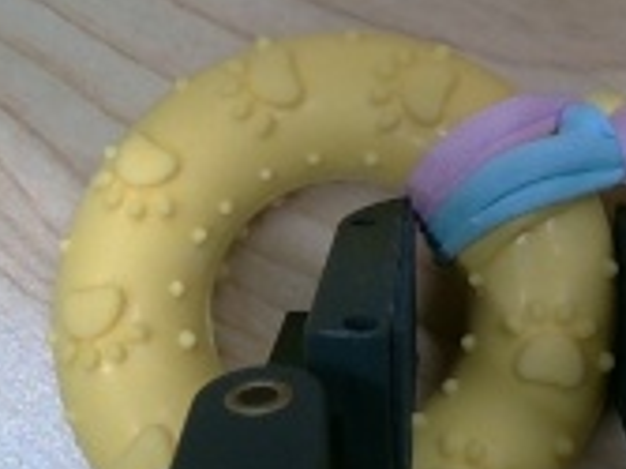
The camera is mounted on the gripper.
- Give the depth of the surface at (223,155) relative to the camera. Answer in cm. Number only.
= 10.1
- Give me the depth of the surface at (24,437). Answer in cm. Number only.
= 11.9
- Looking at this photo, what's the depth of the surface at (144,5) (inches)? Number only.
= 5.1
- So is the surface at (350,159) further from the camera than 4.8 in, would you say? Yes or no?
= no
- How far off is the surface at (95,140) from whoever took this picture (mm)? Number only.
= 126
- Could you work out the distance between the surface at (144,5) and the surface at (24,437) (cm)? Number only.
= 6.5
